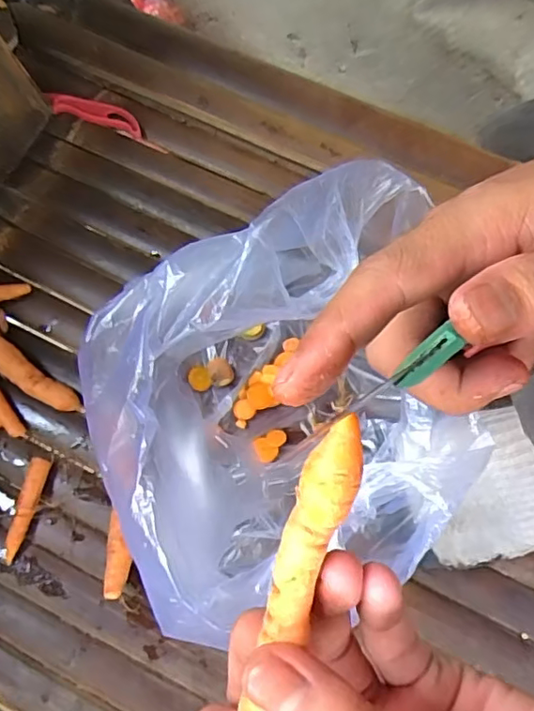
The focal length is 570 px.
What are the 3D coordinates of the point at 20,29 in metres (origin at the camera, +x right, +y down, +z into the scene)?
(-0.211, -0.279, 0.482)

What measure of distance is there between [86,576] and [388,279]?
306mm

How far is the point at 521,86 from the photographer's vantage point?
2.826ft

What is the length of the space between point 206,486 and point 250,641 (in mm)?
188

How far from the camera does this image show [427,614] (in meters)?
0.36

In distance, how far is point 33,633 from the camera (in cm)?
35.8

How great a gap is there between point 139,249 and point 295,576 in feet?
1.11

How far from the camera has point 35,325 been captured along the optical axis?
0.42m

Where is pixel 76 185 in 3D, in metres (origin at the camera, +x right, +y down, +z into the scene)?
(-0.152, -0.136, 0.454)

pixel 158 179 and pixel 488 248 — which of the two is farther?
pixel 158 179

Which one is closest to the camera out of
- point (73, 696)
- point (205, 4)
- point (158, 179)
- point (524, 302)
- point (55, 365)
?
point (524, 302)

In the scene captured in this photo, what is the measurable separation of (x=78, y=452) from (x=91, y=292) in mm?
119

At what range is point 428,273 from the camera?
15.6 centimetres

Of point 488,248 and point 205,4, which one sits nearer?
point 488,248

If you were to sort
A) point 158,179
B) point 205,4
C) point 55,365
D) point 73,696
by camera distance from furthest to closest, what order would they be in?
point 205,4 > point 158,179 > point 55,365 > point 73,696

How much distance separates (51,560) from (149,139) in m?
0.33

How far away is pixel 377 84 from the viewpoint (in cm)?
101.1

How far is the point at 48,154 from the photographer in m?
0.46

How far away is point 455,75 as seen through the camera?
89.2 centimetres

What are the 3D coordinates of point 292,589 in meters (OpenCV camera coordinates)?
(0.007, 0.062, 0.152)

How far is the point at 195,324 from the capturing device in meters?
0.29

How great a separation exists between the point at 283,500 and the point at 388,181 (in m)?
0.21
